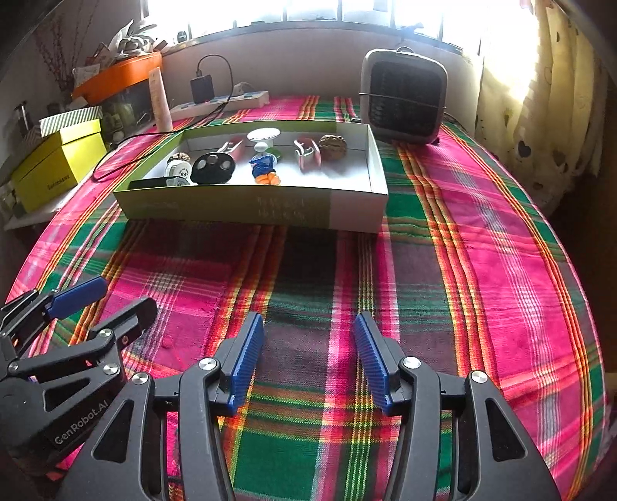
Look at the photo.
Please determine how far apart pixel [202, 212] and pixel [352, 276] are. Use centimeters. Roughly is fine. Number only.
12
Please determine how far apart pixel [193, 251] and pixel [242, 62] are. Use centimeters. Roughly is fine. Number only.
60
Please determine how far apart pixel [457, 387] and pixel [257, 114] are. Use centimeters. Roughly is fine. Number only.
47
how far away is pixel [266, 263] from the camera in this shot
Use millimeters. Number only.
155
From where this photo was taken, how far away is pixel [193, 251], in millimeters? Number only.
164
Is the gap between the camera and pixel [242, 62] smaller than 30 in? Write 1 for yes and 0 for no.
1
